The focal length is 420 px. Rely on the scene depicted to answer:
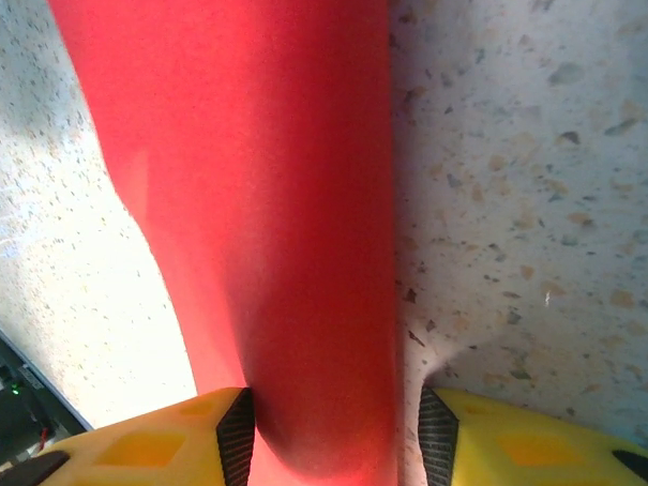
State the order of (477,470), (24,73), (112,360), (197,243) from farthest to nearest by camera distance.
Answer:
(112,360)
(24,73)
(197,243)
(477,470)

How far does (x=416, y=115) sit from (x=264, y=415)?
6.5 centimetres

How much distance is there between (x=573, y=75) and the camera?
0.05 m

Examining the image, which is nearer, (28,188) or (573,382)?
(573,382)

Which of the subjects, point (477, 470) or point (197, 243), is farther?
point (197, 243)

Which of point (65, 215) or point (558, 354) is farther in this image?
point (65, 215)

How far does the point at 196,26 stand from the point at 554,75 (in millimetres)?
53

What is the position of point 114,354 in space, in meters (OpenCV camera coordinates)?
(-0.112, 0.060, 0.222)

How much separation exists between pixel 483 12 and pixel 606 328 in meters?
0.05

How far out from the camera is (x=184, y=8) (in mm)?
68

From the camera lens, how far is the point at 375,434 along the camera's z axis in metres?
0.08

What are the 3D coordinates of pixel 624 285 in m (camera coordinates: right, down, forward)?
(0.043, 0.006, 0.059)

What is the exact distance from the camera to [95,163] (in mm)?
151

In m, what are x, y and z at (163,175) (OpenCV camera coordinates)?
(-0.034, -0.015, 0.091)

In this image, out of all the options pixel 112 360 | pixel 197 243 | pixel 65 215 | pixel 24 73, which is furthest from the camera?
pixel 112 360

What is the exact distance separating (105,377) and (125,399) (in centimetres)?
2.1

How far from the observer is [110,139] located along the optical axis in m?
0.10

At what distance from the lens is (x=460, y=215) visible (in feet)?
0.23

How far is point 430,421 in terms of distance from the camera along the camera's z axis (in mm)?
84

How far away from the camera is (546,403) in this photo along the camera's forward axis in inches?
2.90

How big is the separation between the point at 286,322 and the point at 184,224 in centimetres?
3.7

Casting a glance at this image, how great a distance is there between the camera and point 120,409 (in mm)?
257

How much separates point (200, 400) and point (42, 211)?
0.18m
